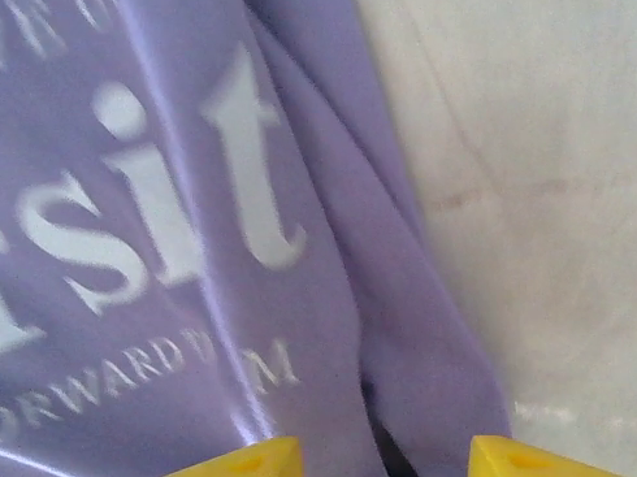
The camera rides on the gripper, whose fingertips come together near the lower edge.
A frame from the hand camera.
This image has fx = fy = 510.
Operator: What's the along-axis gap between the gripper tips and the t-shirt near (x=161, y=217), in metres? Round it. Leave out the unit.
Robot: 0.05
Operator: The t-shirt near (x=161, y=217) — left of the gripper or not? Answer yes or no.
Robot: Yes.
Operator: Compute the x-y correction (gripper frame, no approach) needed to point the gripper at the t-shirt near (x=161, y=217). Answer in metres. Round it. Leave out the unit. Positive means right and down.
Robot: -0.06, -0.03
